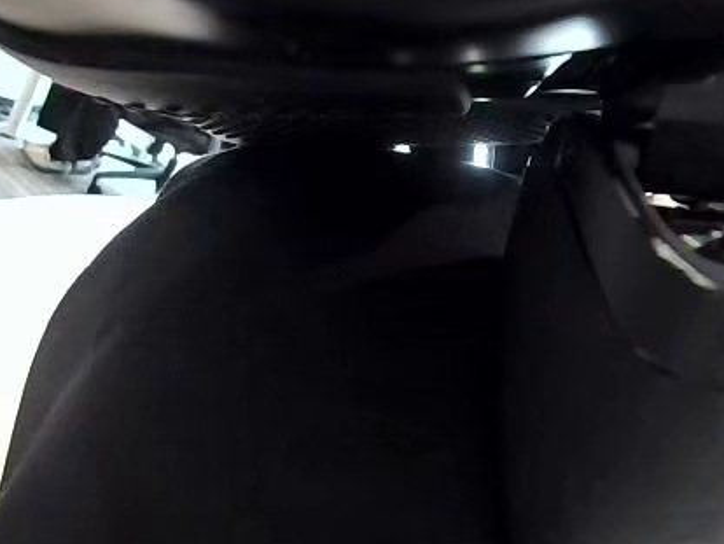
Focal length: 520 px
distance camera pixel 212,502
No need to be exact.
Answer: 0.07 meters
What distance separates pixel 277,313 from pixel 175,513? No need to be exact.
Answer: 0.03 meters
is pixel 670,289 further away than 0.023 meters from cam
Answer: yes
